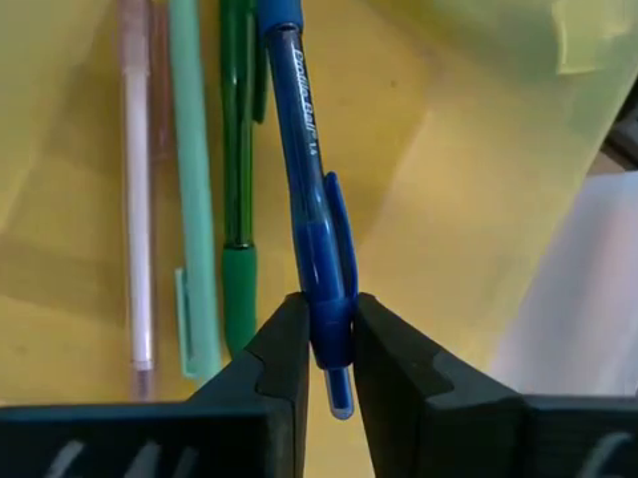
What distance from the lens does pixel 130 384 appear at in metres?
0.15

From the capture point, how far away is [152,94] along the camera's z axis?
13.0 cm

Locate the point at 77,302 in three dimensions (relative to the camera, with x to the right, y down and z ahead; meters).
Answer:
(-0.078, 0.020, 0.134)

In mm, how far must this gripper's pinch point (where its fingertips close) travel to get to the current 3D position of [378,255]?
70

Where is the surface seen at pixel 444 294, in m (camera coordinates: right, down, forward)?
(0.052, 0.023, 0.183)

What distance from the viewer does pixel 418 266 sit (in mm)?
180

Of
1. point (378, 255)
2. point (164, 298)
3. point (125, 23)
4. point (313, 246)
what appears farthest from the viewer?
point (378, 255)

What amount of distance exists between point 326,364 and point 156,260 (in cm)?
7.2

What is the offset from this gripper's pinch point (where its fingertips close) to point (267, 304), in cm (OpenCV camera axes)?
(-2.3, 0.5, 5.0)

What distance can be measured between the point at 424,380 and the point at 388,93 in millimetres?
126

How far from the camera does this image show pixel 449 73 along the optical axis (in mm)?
171

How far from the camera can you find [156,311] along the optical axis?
0.471ft

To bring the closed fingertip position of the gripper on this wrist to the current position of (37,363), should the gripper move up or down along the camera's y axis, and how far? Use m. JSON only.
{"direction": "down", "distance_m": 0.021}

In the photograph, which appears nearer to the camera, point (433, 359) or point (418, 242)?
point (433, 359)

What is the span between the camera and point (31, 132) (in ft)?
0.40

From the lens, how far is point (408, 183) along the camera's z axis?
0.573 ft

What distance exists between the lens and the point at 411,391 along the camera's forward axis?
0.07 metres

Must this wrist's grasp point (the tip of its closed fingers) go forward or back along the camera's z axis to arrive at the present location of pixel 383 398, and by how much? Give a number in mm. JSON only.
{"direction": "back", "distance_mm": 31}

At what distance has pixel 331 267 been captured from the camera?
0.331 feet

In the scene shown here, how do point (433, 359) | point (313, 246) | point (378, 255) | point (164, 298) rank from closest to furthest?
1. point (433, 359)
2. point (313, 246)
3. point (164, 298)
4. point (378, 255)

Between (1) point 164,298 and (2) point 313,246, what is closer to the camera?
(2) point 313,246

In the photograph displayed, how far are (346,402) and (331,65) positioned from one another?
113mm

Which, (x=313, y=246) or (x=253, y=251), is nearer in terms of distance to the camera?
(x=313, y=246)

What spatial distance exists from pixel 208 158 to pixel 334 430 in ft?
0.41

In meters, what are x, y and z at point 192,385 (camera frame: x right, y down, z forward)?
(-0.046, 0.054, 0.154)

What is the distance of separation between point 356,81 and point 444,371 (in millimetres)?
120

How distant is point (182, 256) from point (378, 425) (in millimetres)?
89
